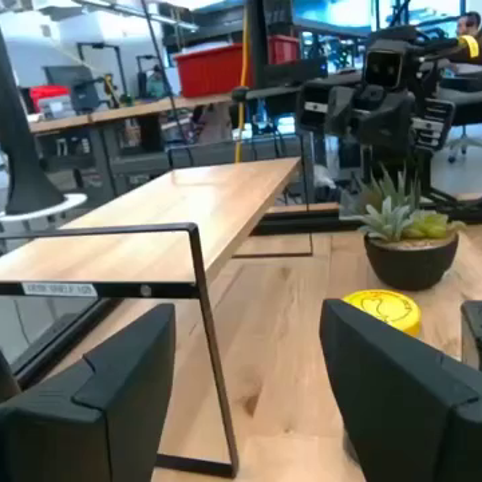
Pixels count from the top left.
> Must the yellow lid near (384, 303) travel right to line up horizontally with the gripper, which stays where it is? Format: JSON
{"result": false}
> Going sideways, which direction moves the gripper toward the potted plant near (411, 233): right or left? Format: JSON
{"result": "right"}
> versus the yellow lid near (384, 303), is the potted plant near (411, 233) farther or closer in camera depth? Format: JSON
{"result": "farther"}
